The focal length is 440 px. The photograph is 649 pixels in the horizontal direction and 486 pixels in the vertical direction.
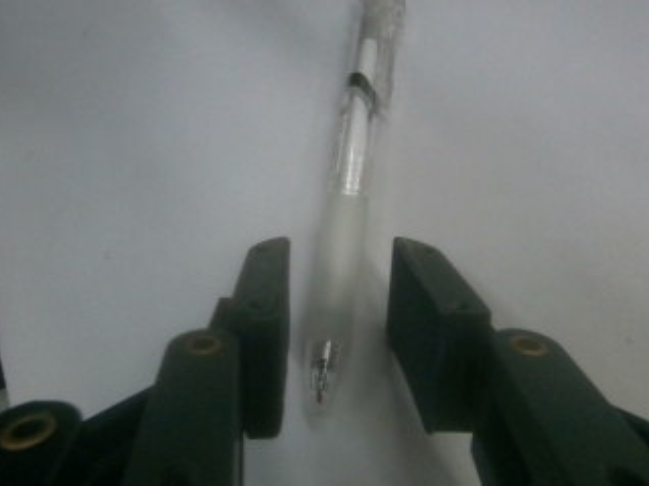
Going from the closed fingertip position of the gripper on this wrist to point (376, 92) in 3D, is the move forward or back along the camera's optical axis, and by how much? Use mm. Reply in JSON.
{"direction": "forward", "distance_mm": 21}

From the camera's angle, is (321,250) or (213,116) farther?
(213,116)

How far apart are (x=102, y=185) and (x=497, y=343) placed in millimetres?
119

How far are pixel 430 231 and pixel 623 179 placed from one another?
56 millimetres

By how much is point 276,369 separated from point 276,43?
12.2cm

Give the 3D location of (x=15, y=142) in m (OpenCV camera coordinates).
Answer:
(-0.103, -0.033, 0.141)

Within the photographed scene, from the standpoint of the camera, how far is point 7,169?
13.7cm

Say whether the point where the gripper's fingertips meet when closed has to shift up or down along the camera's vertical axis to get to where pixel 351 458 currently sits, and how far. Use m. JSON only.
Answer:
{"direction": "down", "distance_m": 0.043}

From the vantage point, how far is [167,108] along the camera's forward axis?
0.14 m

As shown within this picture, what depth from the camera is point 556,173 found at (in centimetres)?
12.8

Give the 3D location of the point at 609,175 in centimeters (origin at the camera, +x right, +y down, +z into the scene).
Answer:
(8.0, -1.9, 12.7)

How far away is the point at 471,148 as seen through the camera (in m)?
0.13

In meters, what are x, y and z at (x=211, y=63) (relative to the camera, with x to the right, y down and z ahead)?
(-0.039, -0.062, 0.150)

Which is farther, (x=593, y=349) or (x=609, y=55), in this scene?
(x=609, y=55)

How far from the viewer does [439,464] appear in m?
0.10

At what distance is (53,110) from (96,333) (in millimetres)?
83

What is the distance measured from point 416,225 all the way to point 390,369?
0.130 ft

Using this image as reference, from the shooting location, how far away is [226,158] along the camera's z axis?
13.4cm

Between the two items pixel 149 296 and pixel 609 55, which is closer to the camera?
pixel 149 296

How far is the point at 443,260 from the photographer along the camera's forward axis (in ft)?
0.28

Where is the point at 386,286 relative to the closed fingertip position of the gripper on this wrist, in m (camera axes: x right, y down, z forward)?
(0.013, 0.005, 0.004)

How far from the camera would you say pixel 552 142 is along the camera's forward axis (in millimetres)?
132

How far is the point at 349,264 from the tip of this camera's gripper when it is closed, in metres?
0.004

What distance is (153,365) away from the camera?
0.11m

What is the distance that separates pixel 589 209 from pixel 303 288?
0.265 feet
